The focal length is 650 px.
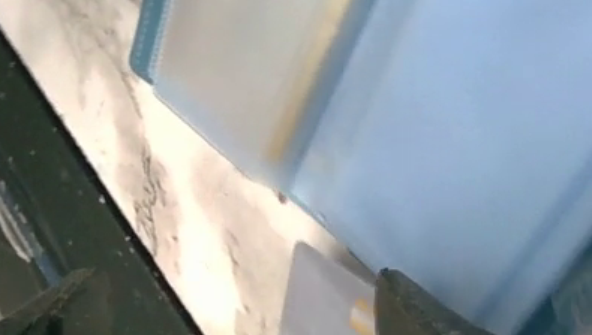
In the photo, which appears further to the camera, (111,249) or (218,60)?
(111,249)

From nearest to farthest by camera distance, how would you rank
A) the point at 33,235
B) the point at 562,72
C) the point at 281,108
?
the point at 562,72 → the point at 281,108 → the point at 33,235

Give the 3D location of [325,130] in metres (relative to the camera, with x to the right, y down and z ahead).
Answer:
(0.008, -0.010, 0.174)

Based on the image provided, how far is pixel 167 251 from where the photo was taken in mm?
240

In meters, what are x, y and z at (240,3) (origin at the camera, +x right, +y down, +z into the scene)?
(-0.016, -0.045, 0.183)

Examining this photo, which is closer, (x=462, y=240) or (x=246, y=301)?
(x=462, y=240)

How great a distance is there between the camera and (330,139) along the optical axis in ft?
0.571

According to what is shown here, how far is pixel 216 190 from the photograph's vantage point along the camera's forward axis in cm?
21.7

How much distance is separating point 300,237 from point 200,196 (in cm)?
4.4

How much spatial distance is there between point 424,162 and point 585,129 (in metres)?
0.037

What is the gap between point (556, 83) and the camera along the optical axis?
0.136m

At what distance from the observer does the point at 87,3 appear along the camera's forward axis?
24.0 centimetres

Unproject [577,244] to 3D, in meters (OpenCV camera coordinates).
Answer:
(0.059, 0.016, 0.139)

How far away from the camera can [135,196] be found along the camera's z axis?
246 millimetres

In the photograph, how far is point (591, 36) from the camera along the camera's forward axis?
0.429 feet

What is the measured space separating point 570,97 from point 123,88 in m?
0.157

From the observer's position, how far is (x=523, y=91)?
0.140 meters

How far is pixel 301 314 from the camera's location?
0.670 feet

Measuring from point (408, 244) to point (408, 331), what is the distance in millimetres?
53

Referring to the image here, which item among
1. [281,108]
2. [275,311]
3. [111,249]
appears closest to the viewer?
[281,108]

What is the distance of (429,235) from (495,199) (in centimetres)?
2.0

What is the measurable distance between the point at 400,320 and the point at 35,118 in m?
0.214

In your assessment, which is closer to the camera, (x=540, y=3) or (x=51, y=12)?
(x=540, y=3)
